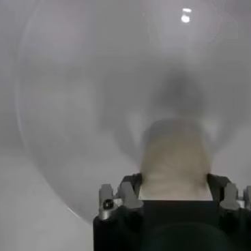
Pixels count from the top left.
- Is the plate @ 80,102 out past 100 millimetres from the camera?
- yes
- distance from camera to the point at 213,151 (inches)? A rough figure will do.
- 10 inches
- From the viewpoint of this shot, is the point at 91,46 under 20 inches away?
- yes
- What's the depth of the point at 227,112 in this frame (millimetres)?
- 241 millimetres
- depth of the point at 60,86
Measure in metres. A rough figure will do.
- 0.23 metres
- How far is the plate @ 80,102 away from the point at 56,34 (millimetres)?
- 67 millimetres
